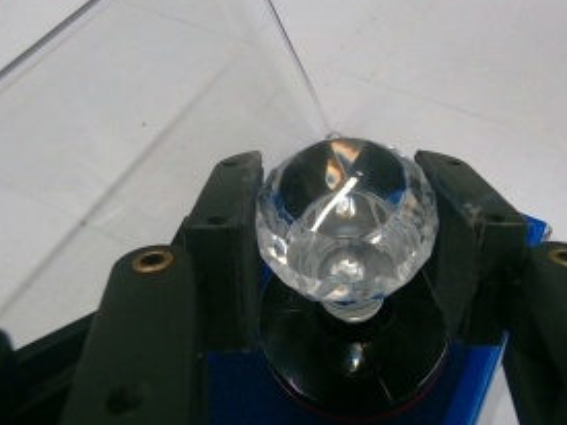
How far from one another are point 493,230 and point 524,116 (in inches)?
5.80

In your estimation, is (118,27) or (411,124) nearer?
(411,124)

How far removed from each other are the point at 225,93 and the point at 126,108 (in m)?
0.047

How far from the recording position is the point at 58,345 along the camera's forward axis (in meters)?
0.068

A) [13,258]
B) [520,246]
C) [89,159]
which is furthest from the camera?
[89,159]

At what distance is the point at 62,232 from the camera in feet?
0.601

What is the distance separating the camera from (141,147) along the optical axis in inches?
7.98

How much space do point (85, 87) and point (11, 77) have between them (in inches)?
1.68

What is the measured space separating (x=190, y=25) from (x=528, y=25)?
0.579 feet

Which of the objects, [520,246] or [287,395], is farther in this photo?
[287,395]

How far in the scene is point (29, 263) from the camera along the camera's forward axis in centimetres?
17.8

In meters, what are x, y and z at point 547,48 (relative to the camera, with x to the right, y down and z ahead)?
(0.129, -0.080, 0.210)

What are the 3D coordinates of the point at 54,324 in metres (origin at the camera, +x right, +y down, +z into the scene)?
(-0.080, 0.040, 0.163)

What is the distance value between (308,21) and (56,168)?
0.470 ft

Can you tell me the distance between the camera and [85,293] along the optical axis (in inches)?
6.62

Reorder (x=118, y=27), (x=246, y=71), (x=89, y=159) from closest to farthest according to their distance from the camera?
(x=89, y=159), (x=246, y=71), (x=118, y=27)

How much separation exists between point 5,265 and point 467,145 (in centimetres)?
19.1

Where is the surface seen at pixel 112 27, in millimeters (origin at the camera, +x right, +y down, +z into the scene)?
(-92, -100, 251)

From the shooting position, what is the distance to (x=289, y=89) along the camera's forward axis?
21.3cm

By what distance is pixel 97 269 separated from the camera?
0.568 ft

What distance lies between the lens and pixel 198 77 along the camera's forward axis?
0.223m

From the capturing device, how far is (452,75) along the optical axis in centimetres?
20.7
